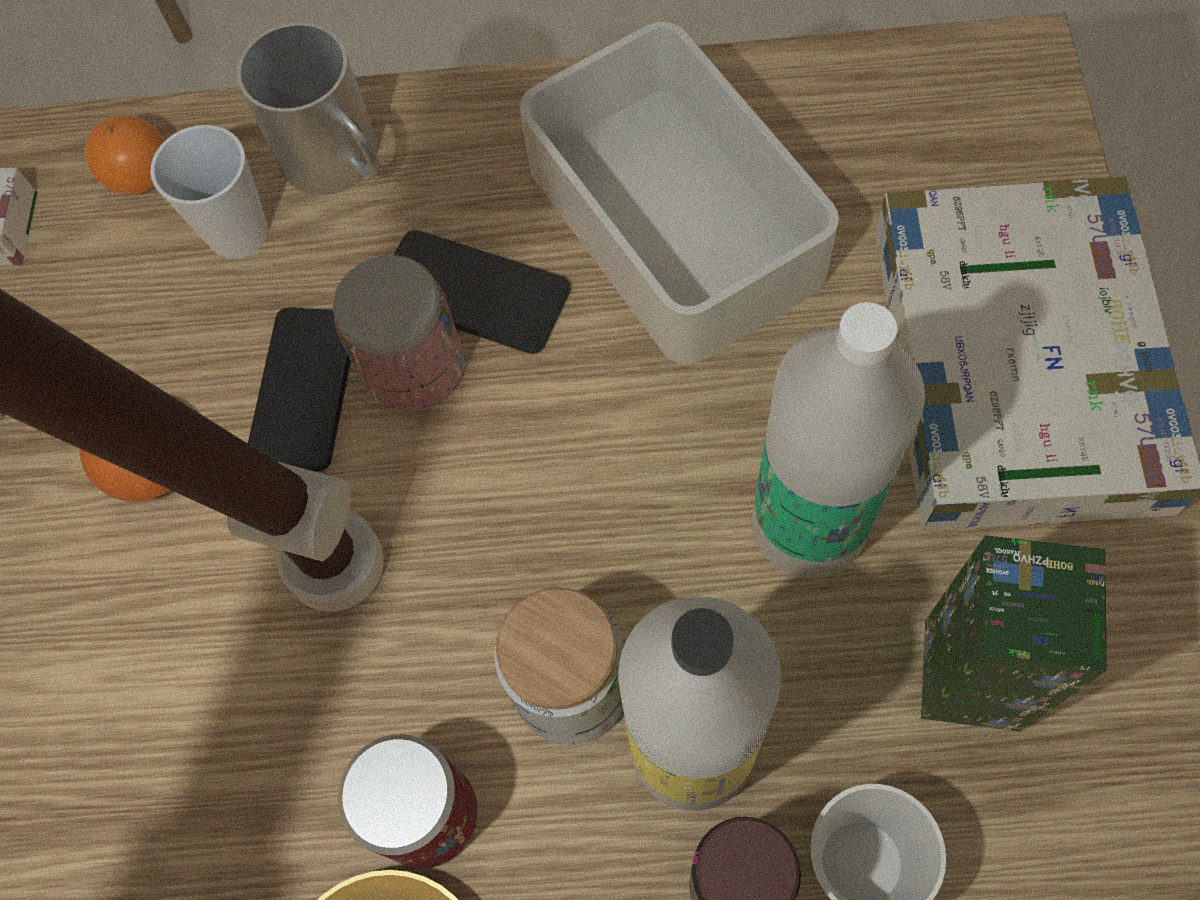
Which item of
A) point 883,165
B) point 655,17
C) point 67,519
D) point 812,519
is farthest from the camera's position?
point 655,17

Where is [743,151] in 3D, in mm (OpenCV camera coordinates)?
(120, -250, 1043)

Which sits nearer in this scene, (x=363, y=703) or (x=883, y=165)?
(x=363, y=703)

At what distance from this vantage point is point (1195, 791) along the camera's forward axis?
85.8cm

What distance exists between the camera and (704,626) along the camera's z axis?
0.604 metres

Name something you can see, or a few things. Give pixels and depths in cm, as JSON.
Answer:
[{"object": "bin", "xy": [678, 191], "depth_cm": 106.9}, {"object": "cup", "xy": [204, 175], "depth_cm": 104.5}]

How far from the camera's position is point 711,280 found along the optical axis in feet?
3.389

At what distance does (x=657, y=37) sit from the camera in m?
1.047

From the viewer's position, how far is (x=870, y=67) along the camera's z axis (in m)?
1.113

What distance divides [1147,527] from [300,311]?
69.0 cm

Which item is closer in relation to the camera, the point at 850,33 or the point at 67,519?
the point at 67,519

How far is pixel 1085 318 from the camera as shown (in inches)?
37.00

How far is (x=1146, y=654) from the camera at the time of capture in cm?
89.7

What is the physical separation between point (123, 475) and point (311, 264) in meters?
0.248

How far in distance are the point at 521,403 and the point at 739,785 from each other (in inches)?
13.71

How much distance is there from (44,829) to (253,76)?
60.8cm

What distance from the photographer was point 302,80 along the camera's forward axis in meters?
1.078

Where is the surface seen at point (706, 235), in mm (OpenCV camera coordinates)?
(90, -181, 1050)
